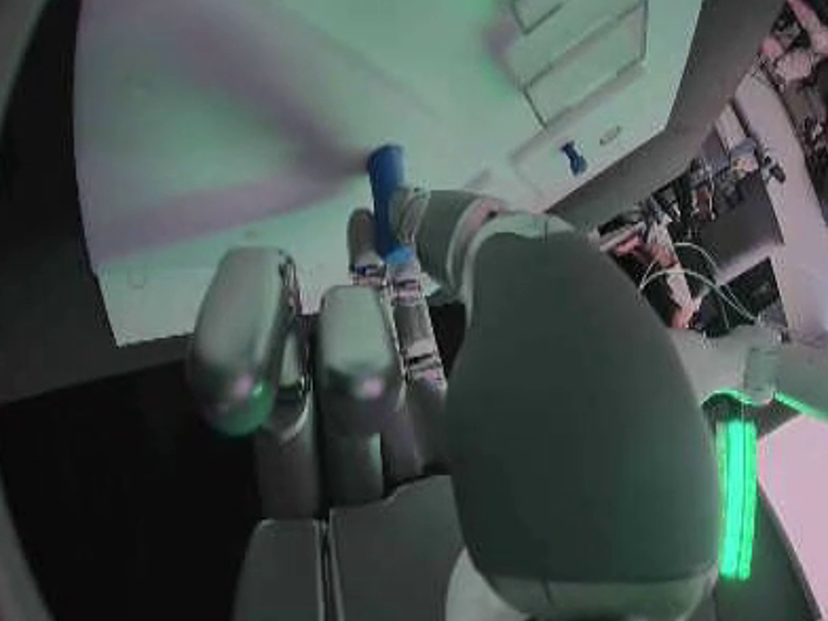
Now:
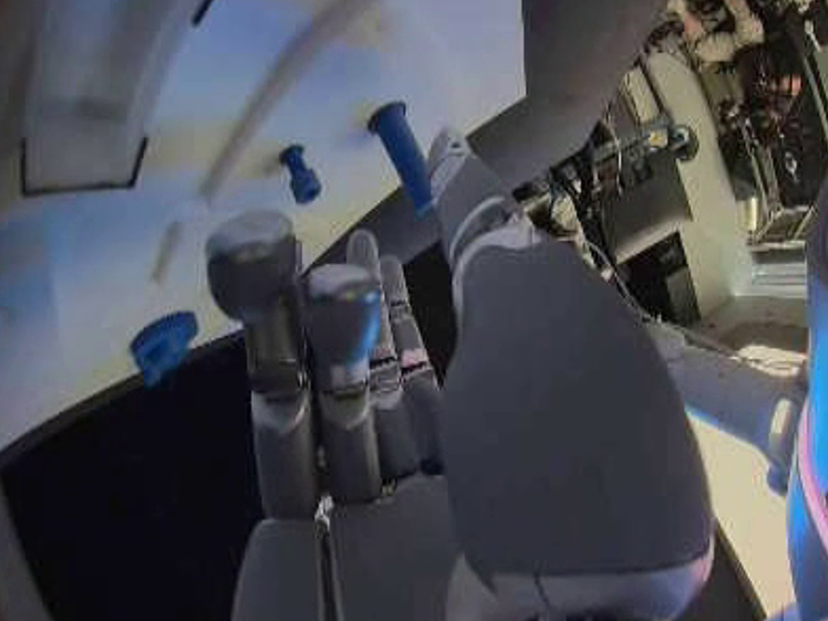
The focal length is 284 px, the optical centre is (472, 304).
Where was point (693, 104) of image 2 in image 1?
[779, 126]
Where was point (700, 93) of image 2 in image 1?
[784, 114]
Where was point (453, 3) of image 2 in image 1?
[653, 75]
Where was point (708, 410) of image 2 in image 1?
[801, 394]
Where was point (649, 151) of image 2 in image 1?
[739, 176]
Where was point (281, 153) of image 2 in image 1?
[560, 141]
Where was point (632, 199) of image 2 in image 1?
[725, 225]
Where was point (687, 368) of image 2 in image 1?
[781, 360]
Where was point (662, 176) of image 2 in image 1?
[752, 201]
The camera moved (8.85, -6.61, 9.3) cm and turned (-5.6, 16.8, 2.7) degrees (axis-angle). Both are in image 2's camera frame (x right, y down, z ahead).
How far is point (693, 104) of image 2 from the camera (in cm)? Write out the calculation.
Match in image 1: (779, 126)
Lens distortion: too large to triangulate
Estimated depth ≈ 197.6 cm
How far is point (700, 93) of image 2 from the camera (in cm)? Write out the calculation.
Match in image 1: (784, 114)
Lens distortion: too large to triangulate
Estimated depth ≈ 191.4 cm
